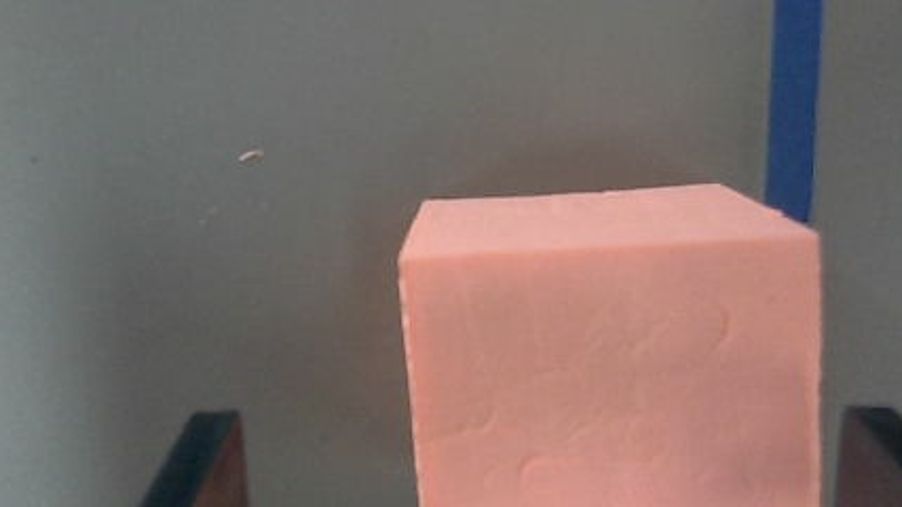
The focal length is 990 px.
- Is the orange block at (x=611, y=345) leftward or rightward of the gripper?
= right
